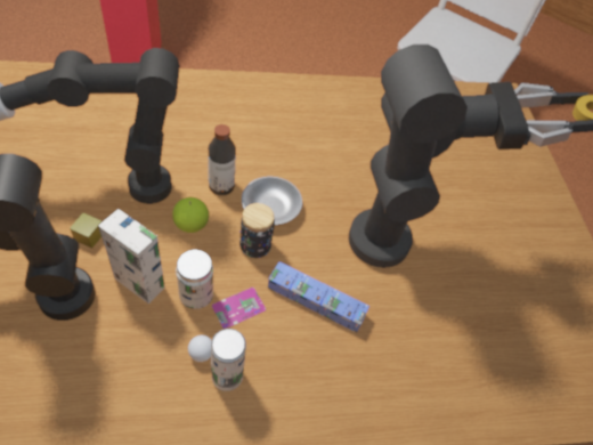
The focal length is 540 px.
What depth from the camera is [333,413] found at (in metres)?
0.911

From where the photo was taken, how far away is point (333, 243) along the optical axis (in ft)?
3.653

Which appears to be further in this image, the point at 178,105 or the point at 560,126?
the point at 178,105

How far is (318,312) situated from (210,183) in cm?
35.4

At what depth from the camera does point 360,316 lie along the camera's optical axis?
0.983 metres

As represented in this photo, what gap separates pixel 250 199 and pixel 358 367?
0.411m

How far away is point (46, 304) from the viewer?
93.0 centimetres

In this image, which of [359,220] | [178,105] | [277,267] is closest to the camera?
[277,267]

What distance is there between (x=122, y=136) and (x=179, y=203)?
27.7 centimetres

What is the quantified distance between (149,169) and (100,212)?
0.147 m

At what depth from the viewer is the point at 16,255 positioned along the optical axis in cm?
101.7

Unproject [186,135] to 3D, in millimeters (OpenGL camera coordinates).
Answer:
(-250, 199, -1242)

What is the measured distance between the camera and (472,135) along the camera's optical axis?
89.8cm

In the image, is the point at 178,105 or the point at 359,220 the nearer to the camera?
the point at 359,220

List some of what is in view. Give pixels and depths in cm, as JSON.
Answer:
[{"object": "bowl", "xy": [274, 196], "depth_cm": 116.2}, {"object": "jar", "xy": [195, 278], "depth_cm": 90.8}, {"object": "box", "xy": [133, 256], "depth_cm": 87.1}, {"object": "card", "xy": [238, 307], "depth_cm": 100.4}]

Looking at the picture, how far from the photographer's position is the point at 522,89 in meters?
0.938

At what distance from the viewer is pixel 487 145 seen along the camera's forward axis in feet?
4.401

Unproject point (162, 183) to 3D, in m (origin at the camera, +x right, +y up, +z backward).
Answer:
(-0.272, 0.080, -1.109)
